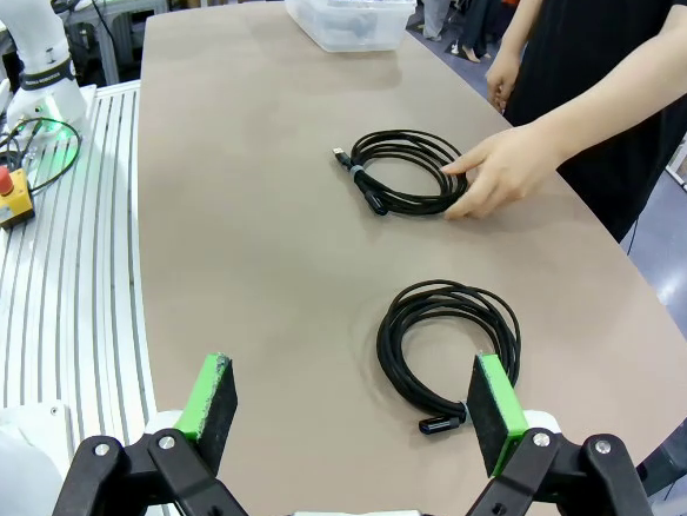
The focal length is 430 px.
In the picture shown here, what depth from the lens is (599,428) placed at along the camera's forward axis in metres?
0.34

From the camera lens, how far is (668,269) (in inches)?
71.37

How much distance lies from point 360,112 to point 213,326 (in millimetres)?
415

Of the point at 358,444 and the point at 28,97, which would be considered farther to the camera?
the point at 28,97

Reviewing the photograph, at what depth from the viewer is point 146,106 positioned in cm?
60.1

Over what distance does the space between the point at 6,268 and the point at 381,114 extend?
66.8 centimetres

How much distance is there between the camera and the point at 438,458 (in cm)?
32.1

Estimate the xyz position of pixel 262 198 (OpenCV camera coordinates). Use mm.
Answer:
(-95, -70, 491)

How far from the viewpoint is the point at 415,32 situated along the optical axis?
3.45 metres

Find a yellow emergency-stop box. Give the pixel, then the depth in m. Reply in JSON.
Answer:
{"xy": [13, 196], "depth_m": 0.568}

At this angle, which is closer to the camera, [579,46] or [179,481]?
[179,481]

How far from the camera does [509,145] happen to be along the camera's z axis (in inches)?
18.03

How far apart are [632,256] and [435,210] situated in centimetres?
191.9

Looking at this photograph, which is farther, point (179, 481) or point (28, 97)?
point (28, 97)

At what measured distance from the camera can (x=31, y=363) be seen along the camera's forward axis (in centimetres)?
45.7

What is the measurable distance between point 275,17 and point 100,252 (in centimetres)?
67.6

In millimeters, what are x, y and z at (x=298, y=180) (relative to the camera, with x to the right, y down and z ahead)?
(-56, -95, 516)

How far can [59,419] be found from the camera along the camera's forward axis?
1.335 feet
